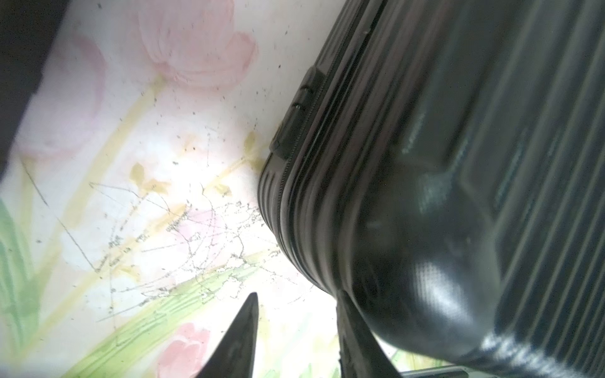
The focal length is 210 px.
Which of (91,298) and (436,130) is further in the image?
(91,298)

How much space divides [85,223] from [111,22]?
172 millimetres

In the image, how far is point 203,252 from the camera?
237 millimetres

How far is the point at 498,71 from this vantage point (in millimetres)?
73

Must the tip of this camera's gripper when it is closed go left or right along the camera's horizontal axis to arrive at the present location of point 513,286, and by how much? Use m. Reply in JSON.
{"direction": "right", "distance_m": 0.081}

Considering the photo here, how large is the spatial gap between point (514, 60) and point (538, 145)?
3.1cm

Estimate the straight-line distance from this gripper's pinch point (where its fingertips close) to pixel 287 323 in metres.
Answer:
0.232

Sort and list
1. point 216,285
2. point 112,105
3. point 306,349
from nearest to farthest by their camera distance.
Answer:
point 112,105
point 216,285
point 306,349

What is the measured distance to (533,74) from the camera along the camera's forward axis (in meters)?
0.077

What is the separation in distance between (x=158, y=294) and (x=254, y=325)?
0.202m

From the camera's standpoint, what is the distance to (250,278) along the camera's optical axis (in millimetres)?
262

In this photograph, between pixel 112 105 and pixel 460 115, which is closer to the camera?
pixel 460 115

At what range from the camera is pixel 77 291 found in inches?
7.65

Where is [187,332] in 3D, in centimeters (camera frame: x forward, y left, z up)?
(23.6, 12.4, -15.4)

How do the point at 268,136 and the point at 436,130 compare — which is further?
the point at 268,136

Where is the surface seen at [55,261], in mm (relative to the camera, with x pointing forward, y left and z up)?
(187, 215, -64)

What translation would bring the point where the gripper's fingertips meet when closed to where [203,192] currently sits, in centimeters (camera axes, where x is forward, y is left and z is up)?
(13.7, 10.5, 4.2)

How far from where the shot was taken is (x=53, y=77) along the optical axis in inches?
6.97

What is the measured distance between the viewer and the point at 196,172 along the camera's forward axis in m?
0.228

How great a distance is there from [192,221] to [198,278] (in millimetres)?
61

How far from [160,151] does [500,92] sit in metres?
0.252

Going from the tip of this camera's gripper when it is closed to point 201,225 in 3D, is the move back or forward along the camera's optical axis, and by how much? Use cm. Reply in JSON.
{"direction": "forward", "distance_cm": 13.9}

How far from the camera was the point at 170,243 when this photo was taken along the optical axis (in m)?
0.223

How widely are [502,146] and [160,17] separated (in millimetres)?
281

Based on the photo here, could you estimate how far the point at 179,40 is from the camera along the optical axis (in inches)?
8.37

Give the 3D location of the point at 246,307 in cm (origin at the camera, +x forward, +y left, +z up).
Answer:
(8.2, 2.1, -4.5)

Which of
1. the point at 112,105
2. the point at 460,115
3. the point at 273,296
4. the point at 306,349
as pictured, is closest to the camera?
the point at 460,115
